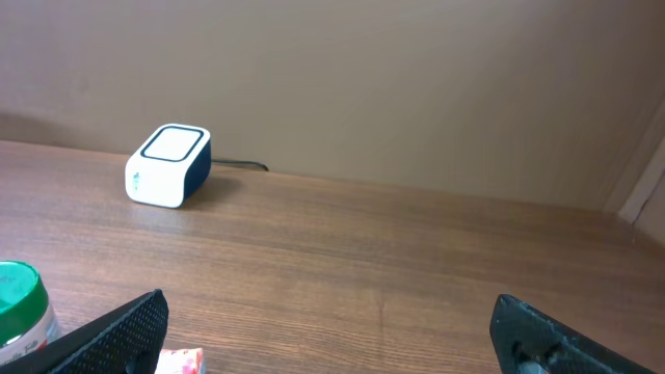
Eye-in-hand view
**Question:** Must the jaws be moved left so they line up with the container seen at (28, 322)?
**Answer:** yes

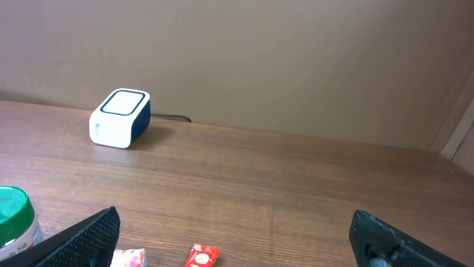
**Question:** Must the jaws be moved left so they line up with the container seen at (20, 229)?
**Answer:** yes

